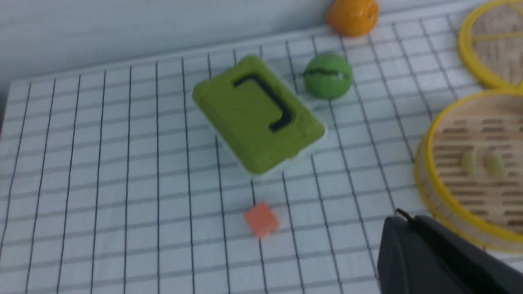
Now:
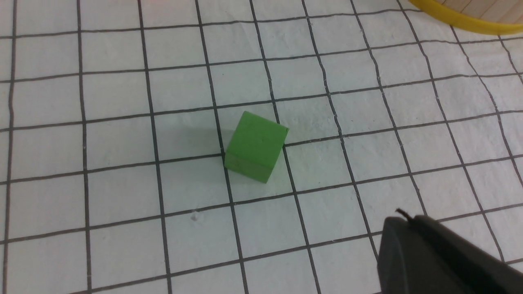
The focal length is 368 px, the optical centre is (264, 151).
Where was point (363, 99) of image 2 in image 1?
out of view
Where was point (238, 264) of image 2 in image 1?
out of view
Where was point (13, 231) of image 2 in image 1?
out of view
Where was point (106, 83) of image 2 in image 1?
out of view
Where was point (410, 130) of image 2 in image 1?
out of view
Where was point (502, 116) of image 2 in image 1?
out of view
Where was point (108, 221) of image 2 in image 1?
out of view
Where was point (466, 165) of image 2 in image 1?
out of view
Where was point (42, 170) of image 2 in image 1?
out of view
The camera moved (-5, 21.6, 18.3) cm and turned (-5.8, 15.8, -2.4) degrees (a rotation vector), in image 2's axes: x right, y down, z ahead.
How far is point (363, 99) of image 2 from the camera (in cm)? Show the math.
In image 1: out of view, so can't triangulate
Estimated depth ~ 31.8 cm
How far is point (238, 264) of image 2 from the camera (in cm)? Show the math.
In image 1: out of view, so can't triangulate
Estimated depth ~ 25.6 cm
